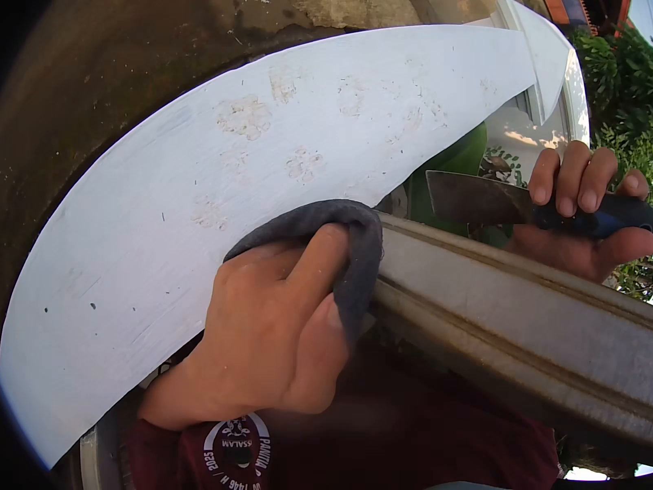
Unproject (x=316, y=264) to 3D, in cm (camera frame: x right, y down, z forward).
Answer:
(-0.4, 0.9, 10.9)

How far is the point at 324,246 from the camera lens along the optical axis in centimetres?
11.2

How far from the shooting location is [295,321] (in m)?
0.100

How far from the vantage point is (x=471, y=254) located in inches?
5.33

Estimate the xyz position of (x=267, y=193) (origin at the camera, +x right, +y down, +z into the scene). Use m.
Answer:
(-0.043, -0.037, 0.176)

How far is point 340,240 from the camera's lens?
0.366 ft

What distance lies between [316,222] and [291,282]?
0.107 feet

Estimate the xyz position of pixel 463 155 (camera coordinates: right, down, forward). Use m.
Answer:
(0.176, -0.117, 0.277)

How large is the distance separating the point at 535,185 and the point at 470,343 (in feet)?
0.345

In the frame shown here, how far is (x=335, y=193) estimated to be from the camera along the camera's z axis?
200 mm

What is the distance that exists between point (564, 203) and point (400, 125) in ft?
0.531

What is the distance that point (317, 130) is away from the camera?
0.586ft

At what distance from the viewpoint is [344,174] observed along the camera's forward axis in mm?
200

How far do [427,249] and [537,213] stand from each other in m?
0.087

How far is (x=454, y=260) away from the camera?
0.139m

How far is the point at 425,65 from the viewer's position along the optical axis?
204mm
